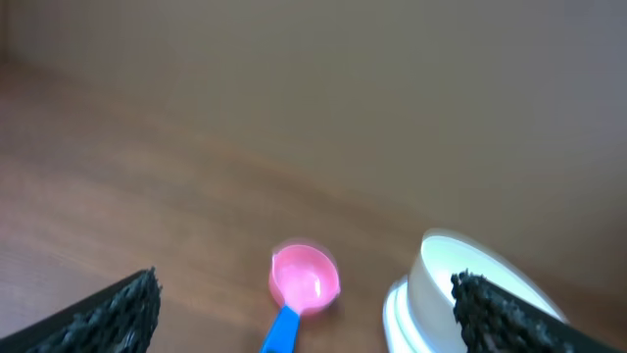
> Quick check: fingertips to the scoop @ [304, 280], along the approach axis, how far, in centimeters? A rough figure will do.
21
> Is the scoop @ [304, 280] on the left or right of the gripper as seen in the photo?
left
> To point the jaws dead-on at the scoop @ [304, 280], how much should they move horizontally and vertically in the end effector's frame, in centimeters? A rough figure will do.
left: 1, down: 20
